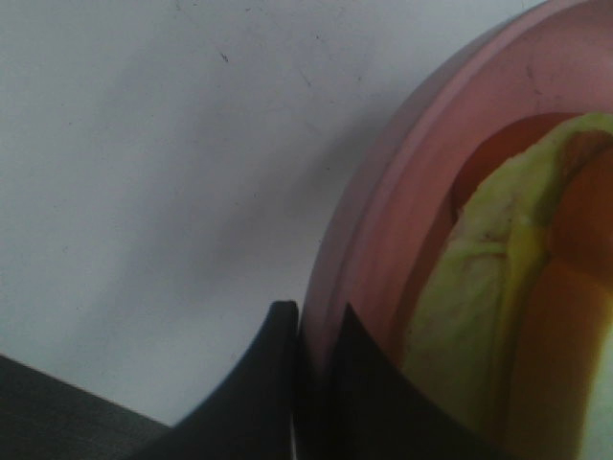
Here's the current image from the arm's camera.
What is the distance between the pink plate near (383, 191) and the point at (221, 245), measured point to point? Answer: 15.4 cm
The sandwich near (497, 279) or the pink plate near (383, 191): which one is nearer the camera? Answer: the pink plate
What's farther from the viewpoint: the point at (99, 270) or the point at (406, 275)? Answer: the point at (99, 270)
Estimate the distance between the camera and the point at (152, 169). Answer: 22.0 cm
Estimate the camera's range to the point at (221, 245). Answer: 23.7 cm
